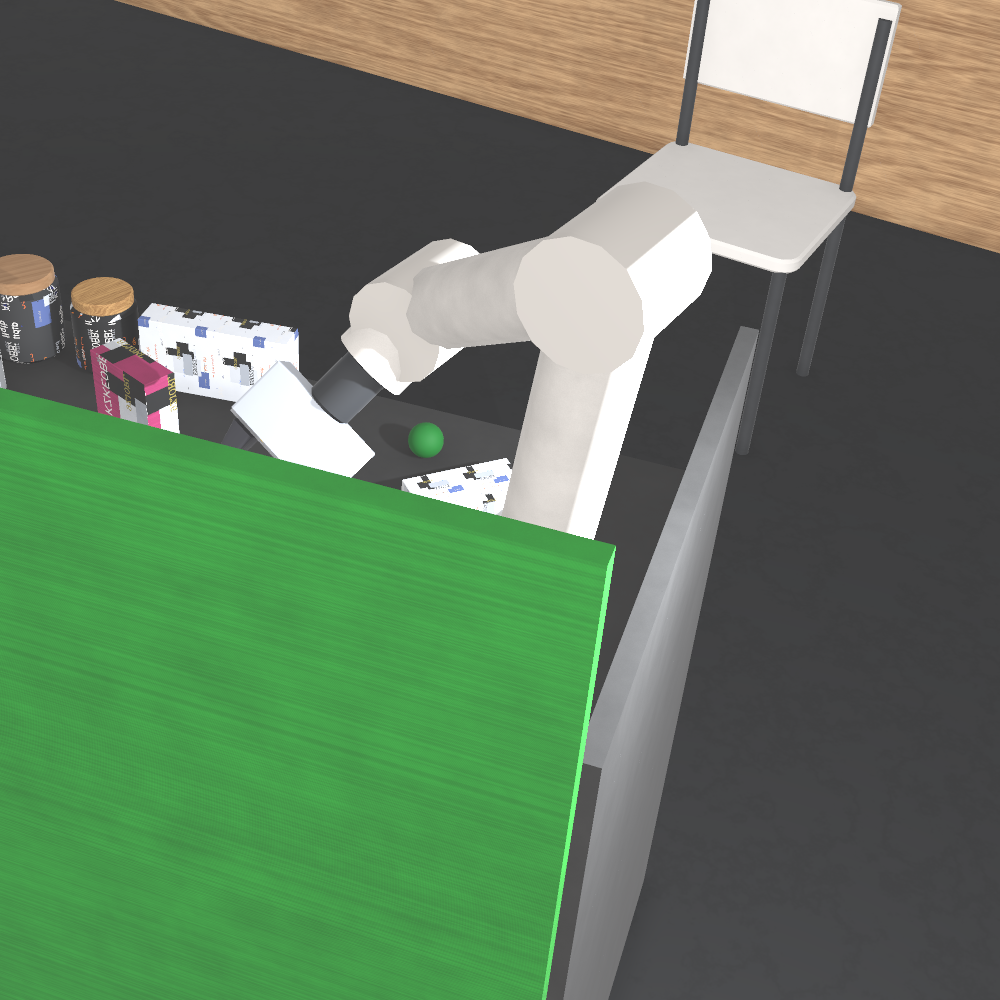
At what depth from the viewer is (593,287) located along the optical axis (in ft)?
2.793

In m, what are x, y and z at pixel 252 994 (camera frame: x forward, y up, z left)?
(1.186, -0.421, 0.211)

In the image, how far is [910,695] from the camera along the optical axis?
2.404m

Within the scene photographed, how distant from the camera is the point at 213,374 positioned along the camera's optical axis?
163.1 cm

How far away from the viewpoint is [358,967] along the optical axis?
111.1cm

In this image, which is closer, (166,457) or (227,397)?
(166,457)

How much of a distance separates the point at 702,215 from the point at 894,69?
1234 millimetres

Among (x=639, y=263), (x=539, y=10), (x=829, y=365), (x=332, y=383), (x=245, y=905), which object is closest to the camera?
(x=639, y=263)

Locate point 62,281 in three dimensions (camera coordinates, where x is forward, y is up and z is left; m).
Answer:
(3.329, 0.523, 1.047)

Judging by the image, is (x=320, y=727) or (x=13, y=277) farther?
(x=13, y=277)

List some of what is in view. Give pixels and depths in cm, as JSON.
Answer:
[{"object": "box", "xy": [214, 349], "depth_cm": 161.0}, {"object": "ball", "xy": [425, 440], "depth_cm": 155.8}]

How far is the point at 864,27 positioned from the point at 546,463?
6.979 feet

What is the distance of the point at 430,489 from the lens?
4.868 ft

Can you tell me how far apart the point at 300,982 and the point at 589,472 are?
511 mm

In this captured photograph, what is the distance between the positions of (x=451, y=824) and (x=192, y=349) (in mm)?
825

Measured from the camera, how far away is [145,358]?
4.595ft

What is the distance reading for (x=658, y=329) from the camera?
880 millimetres

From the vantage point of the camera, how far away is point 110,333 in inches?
64.29
